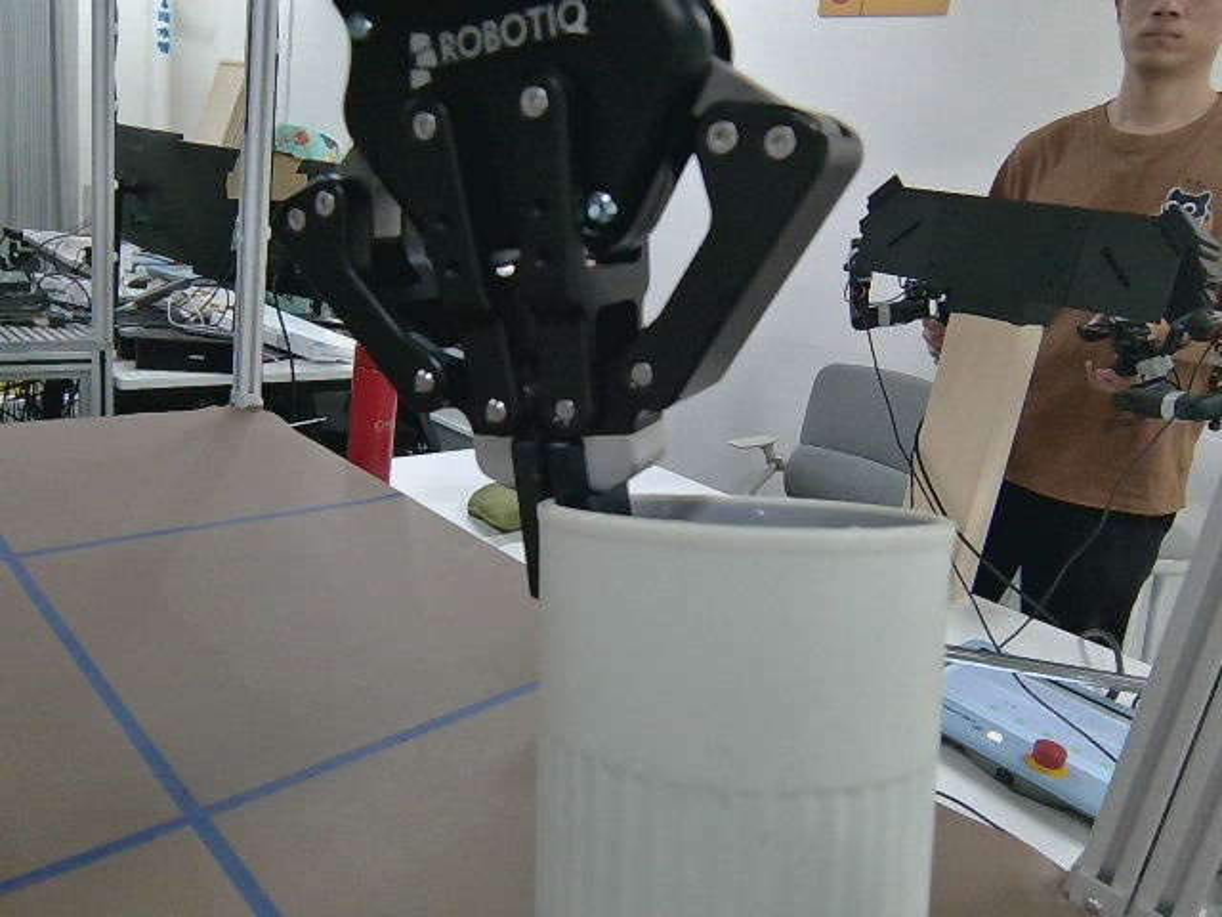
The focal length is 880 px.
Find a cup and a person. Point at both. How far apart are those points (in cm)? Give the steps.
Cup: pixel (734, 707), depth ≈ 16.4 cm
Person: pixel (1074, 453), depth ≈ 144.6 cm
Offset across the image ≈ 73.4 cm
Depth offset = 144.6 − 16.4 = 128.2 cm
Straight-line distance = √(offset across the image² + depth offset²) = √(73.4² + 128.2²) = 147.7 cm
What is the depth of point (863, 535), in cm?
16.4
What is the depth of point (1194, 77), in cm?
150.4
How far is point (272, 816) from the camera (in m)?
0.516
